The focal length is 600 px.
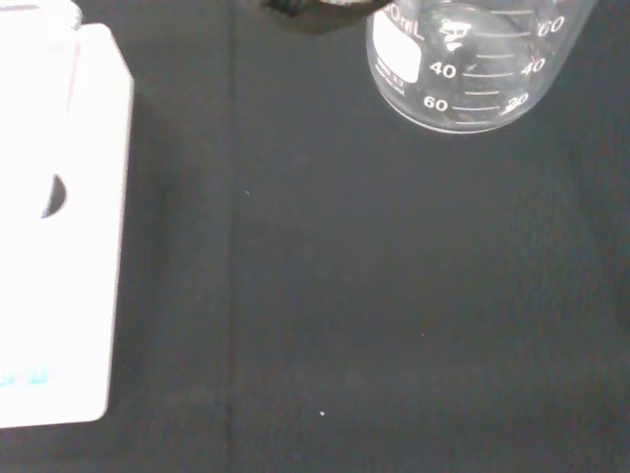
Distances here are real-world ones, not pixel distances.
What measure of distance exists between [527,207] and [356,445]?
0.173 meters

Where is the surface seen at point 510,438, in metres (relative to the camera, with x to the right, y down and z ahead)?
(0.100, 0.104, 0.315)

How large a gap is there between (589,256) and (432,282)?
91 millimetres

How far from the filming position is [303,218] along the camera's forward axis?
0.375 metres

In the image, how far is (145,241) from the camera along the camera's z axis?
375mm

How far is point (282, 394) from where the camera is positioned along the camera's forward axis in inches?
12.96

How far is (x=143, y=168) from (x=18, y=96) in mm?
83

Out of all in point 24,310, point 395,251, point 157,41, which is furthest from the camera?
point 157,41

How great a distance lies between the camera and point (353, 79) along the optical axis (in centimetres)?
41.1

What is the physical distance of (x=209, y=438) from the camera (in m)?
0.322

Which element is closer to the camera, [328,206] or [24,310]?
[24,310]

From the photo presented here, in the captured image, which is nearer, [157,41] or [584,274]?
[584,274]

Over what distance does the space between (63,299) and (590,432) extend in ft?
0.923

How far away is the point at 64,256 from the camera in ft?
1.040

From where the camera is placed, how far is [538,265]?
35.1cm

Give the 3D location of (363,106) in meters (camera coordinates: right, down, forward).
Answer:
(0.031, -0.088, 0.403)

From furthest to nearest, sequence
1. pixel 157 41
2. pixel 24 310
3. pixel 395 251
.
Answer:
pixel 157 41 > pixel 395 251 > pixel 24 310

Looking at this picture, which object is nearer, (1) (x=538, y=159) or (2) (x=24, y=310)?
(2) (x=24, y=310)

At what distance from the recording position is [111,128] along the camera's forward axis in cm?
37.2

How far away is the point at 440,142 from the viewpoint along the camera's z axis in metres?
0.389

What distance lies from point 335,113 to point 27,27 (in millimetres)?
194

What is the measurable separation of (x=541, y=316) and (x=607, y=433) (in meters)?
0.067

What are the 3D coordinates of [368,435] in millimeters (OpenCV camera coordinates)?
(27, 104, 319)
